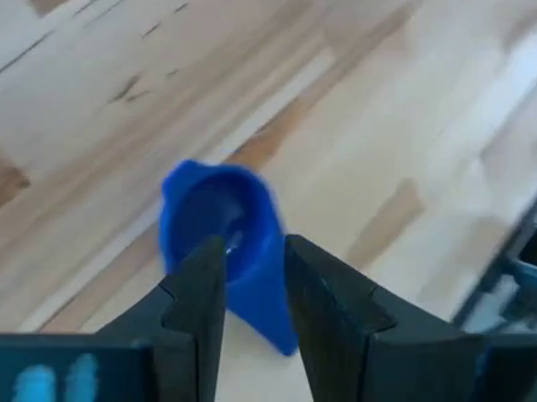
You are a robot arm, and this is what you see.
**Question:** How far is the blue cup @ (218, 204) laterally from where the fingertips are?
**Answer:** Maybe 0.5 inches to the left.

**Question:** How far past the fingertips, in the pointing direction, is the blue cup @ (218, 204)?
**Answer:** Around 2.6 inches forward.

